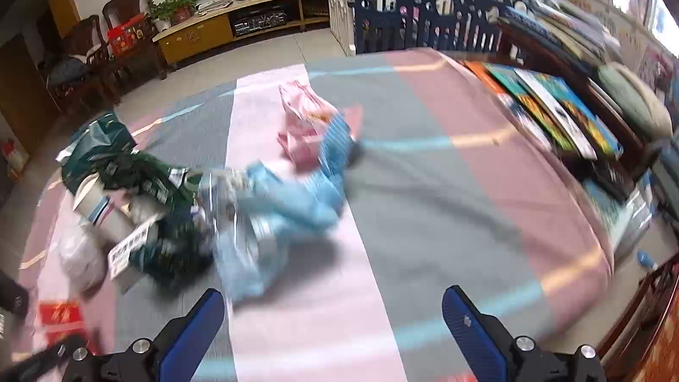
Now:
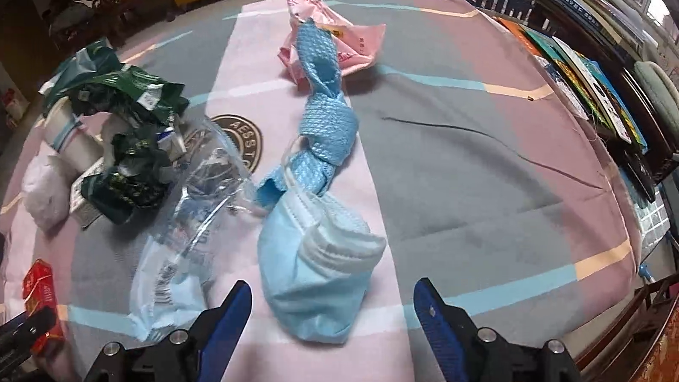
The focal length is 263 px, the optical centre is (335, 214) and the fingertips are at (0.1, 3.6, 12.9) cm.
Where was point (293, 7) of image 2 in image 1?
[285, 96]
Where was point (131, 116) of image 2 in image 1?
[158, 192]
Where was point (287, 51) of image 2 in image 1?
[284, 137]
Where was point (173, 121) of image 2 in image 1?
[195, 197]
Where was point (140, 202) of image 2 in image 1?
[183, 271]
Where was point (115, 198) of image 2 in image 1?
[163, 269]
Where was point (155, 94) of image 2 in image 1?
[179, 177]
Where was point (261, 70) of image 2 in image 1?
[264, 150]
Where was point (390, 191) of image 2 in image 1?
[377, 250]
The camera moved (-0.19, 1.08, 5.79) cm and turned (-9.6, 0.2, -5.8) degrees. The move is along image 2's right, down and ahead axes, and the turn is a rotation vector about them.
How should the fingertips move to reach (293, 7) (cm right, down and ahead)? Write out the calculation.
In image 1: (285, 96)
Lens distortion: too large to triangulate
Depth ≈ 18.6 cm
Right of the camera ≈ -3.8 cm
Down from the camera ≈ -19.3 cm
From the fingertips = (right, down, depth) − fingertips = (-3.8, -19.3, 18.6) − (0.1, 3.6, 12.9) = (-3.9, -22.9, 5.7) cm
Would the fingertips close on that exact spot? no
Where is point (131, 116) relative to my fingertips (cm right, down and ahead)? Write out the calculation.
In image 1: (158, 192)
Lens distortion: too large to triangulate
Depth ≈ 16.0 cm
Right of the camera ≈ -17.1 cm
Down from the camera ≈ -8.2 cm
From the fingertips = (right, down, depth) − fingertips = (-17.1, -8.2, 16.0) − (0.1, 3.6, 12.9) = (-17.2, -11.8, 3.1) cm
Would the fingertips close on that exact spot? no
